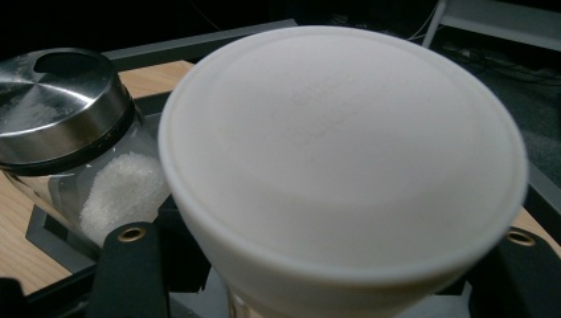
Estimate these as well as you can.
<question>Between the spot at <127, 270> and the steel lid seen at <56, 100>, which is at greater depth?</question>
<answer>The steel lid seen at <56, 100>.</answer>
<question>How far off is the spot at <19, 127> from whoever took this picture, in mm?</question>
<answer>88 mm.</answer>
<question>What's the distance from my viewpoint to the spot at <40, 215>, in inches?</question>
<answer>6.3 in.</answer>
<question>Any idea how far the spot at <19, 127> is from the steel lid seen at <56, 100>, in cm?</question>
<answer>1.4 cm.</answer>
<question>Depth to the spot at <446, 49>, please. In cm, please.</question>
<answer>179.4 cm.</answer>
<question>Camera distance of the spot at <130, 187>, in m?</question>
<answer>0.121 m.</answer>
